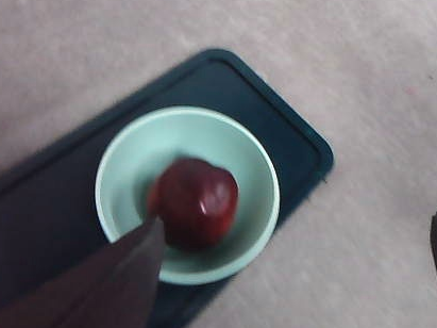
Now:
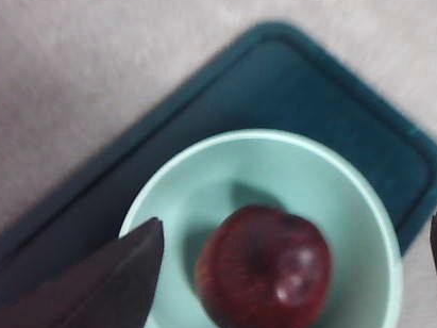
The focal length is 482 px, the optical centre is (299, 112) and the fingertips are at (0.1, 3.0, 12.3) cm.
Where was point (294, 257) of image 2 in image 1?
[213, 184]
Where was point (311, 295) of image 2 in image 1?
[222, 210]
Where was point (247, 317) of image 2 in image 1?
[180, 220]
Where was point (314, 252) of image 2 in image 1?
[226, 183]
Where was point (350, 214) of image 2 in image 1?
[253, 170]
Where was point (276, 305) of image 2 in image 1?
[200, 213]
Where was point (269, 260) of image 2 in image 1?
[197, 185]
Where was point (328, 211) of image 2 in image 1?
[239, 167]
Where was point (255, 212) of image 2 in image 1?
[190, 161]
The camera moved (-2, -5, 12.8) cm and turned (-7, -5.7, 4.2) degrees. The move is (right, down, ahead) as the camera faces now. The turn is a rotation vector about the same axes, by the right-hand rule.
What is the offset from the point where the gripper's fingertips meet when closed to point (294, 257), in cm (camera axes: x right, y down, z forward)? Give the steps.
Same point in image 1: (213, 184)
Lens distortion: small
With the camera's turn undone = (213, 184) rotated by (7, 5.7, -4.2) degrees = (266, 128)
Disparity in y = 128 - 257 = -129 px
Pixels from centre = 128 - 112 = 16 px
Depth = (focal length · move down - pixels from centre · move ahead) / disparity = (482 · (-5) - 16 · 12.8) / (-129) = (-2410 - 204.8) / (-129) = -2614.8 / (-129) = 20.3 cm
Right of the camera = (x - centre x) · depth / focal length = (294 - 299) · 20.3 / 482 = -0.2 cm
Down from the camera = (y - centre y) · depth / focal length = (257 - 112) · 20.3 / 482 = 6.1 cm
From the fingertips = (right, down, depth) - fingertips = (-0.2, 6.1, 20.3) - (0.1, 3.0, 12.3) = (-0.3, 3.1, 8.0) cm
Would the fingertips close on that exact spot? no
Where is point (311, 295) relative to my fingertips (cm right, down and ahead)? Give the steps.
Same point in image 1: (222, 210)
Lens distortion: small
With the camera's turn undone = (222, 210) rotated by (7, 5.7, -4.2) degrees = (277, 153)
Disparity in y = 153 - 295 = -142 px
Pixels from centre = 153 - 112 = 41 px
Depth = (focal length · move down - pixels from centre · move ahead) / disparity = (482 · (-5) - 41 · 12.8) / (-142) = (-2410 - 524.8) / (-142) = -2934.8 / (-142) = 20.7 cm
Right of the camera = (x - centre x) · depth / focal length = (311 - 299) · 20.7 / 482 = 0.5 cm
Down from the camera = (y - centre y) · depth / focal length = (295 - 112) · 20.7 / 482 = 7.9 cm
From the fingertips = (right, down, depth) - fingertips = (0.5, 7.9, 20.7) - (0.1, 3.0, 12.3) = (0.4, 4.9, 8.4) cm
Would the fingertips close on that exact spot? no
